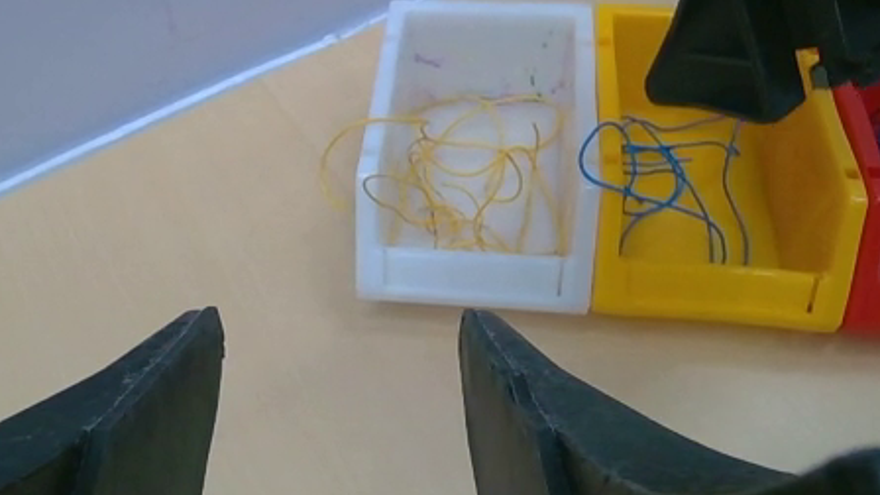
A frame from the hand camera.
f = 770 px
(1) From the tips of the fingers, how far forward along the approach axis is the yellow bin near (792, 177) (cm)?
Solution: 21.0 cm
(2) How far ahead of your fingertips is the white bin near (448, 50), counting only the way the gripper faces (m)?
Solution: 0.315 m
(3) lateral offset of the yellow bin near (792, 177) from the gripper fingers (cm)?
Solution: right: 24.1 cm
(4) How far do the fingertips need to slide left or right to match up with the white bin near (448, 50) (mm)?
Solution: right: 57 mm
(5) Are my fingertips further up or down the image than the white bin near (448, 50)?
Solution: down
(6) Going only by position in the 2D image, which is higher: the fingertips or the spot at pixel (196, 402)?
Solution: the fingertips
